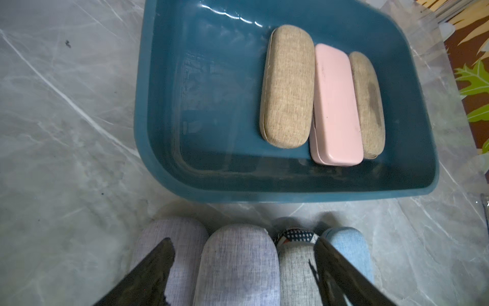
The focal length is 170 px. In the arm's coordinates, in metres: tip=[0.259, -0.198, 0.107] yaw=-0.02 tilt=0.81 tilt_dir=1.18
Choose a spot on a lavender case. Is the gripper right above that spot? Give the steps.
Lavender case: pixel (238, 264)
Going straight down, the gripper lands at: (227, 237)
Gap right in the image ≈ 0.007 m
Gap up in the image ≈ -0.016 m
Image right, in the arm's axes = (cos(yaw), sin(yaw)) = (cos(-0.02), sin(-0.02)) = (1.000, -0.020)
Image up, in the arm's axes = (-sin(yaw), cos(yaw)) = (0.020, 1.000)
Move = gap right × image right + gap up × image up = 0.007 × (1.000, -0.020) + (-0.016) × (0.020, 1.000) = (0.007, -0.016) m
New position = tip + move = (0.259, -0.198) + (0.007, -0.016) = (0.266, -0.214) m
Length of the move = √(0.007² + (-0.016)²) = 0.017 m
Lined up (within 0.02 m)? 0.017 < 0.02, so yes
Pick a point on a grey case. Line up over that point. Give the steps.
Grey case: pixel (295, 273)
Going straight down, the gripper lands at: (227, 237)
Gap right in the image ≈ 0.057 m
Gap up in the image ≈ -0.028 m
Image right, in the arm's axes = (cos(yaw), sin(yaw)) = (cos(-0.02), sin(-0.02)) = (1.000, -0.020)
Image up, in the arm's axes = (-sin(yaw), cos(yaw)) = (0.020, 1.000)
Move = gap right × image right + gap up × image up = 0.057 × (1.000, -0.020) + (-0.028) × (0.020, 1.000) = (0.056, -0.029) m
New position = tip + move = (0.259, -0.198) + (0.056, -0.029) = (0.315, -0.227) m
Length of the move = √(0.056² + (-0.029)²) = 0.063 m
Lined up already (within 0.02 m)? 0.063 ≥ 0.02, so no
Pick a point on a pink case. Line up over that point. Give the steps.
Pink case: pixel (334, 106)
Going straight down, the gripper lands at: (227, 237)
Gap right in the image ≈ 0.151 m
Gap up in the image ≈ 0.140 m
Image right, in the arm's axes = (cos(yaw), sin(yaw)) = (cos(-0.02), sin(-0.02)) = (1.000, -0.020)
Image up, in the arm's axes = (-sin(yaw), cos(yaw)) = (0.020, 1.000)
Move = gap right × image right + gap up × image up = 0.151 × (1.000, -0.020) + 0.140 × (0.020, 1.000) = (0.154, 0.137) m
New position = tip + move = (0.259, -0.198) + (0.154, 0.137) = (0.413, -0.061) m
Length of the move = √(0.154² + 0.137²) = 0.206 m
Lined up already (within 0.02 m)? 0.206 ≥ 0.02, so no
